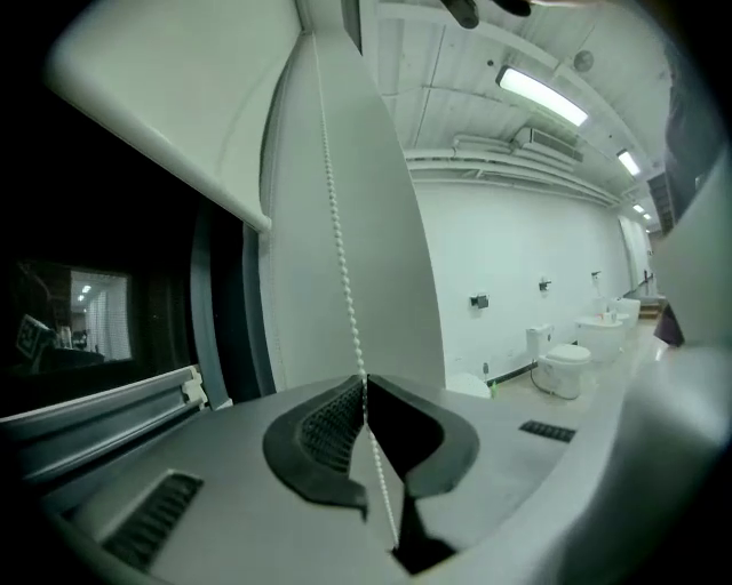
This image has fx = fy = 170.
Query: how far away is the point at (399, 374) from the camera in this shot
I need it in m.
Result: 0.21
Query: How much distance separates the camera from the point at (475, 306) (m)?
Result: 1.87
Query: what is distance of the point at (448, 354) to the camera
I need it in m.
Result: 1.80
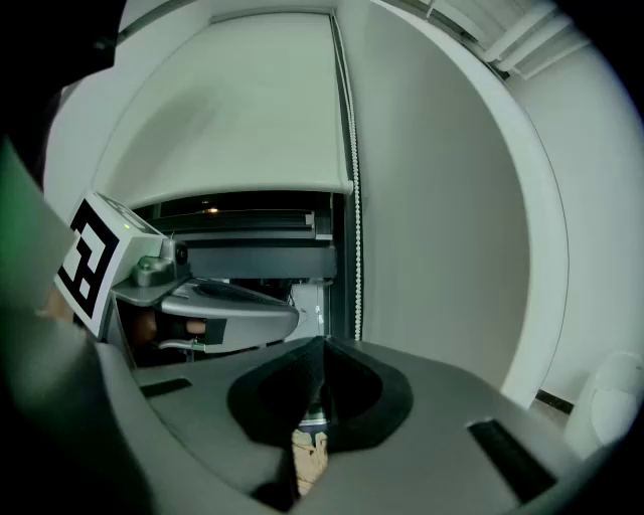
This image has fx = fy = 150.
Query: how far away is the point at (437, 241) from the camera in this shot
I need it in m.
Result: 0.12
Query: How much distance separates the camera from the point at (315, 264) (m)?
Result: 0.32
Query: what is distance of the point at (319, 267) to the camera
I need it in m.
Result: 0.32
